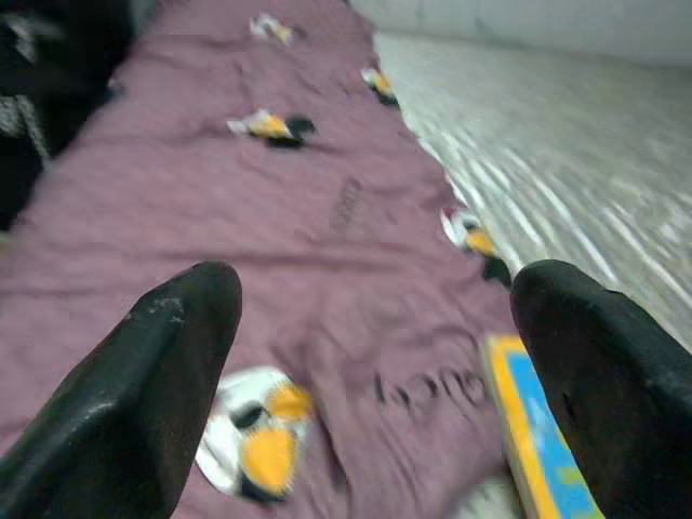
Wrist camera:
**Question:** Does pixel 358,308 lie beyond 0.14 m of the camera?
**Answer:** Yes.

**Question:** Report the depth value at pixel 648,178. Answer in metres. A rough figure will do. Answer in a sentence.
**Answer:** In camera coordinates, pixel 648,178 has a depth of 0.74 m.

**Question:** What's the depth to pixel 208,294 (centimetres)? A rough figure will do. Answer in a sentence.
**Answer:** From the viewpoint of this photo, pixel 208,294 is 8 cm away.

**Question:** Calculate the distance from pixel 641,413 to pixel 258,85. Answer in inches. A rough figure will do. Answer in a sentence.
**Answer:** Taking depth into account, pixel 641,413 and pixel 258,85 are 30 in apart.

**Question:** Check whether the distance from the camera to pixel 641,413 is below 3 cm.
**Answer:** No.

